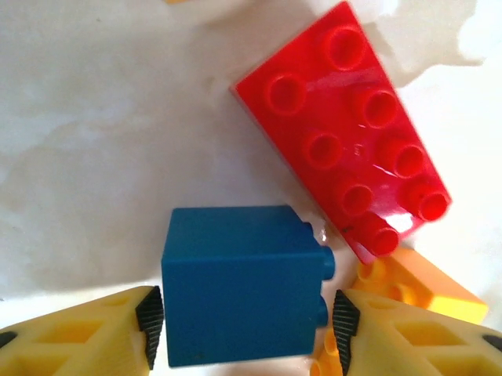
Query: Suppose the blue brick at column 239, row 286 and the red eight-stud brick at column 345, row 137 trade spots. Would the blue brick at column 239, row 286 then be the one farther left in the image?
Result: no
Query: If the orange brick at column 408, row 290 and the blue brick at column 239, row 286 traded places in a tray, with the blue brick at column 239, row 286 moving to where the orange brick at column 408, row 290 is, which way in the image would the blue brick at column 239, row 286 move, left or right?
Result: right
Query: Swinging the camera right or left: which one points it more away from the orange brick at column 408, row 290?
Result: left
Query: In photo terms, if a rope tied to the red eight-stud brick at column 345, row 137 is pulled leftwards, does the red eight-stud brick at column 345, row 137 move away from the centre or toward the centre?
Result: toward the centre
